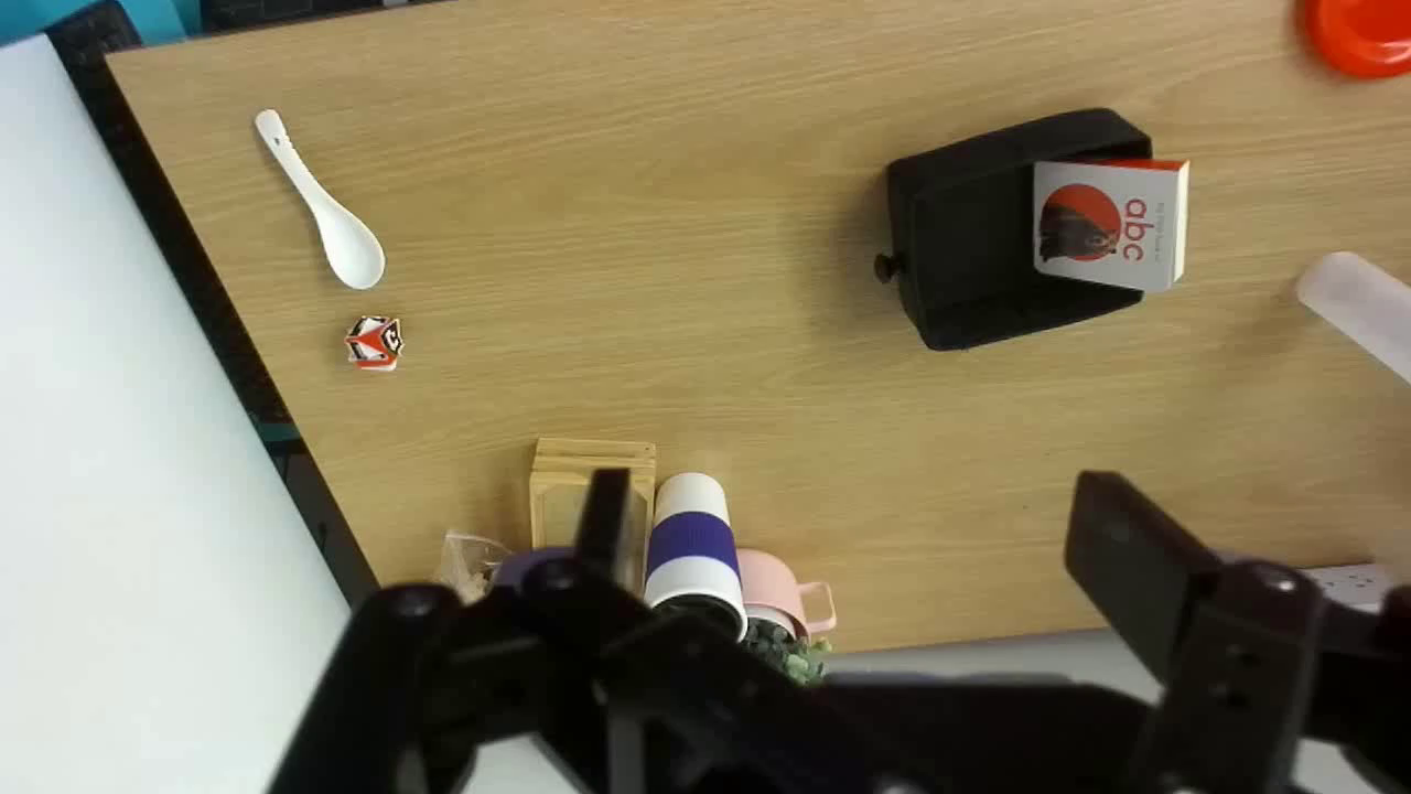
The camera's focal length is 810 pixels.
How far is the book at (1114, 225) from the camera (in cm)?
57.6
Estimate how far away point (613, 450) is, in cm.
77.4
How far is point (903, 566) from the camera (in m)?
0.892
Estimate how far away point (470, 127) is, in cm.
60.0
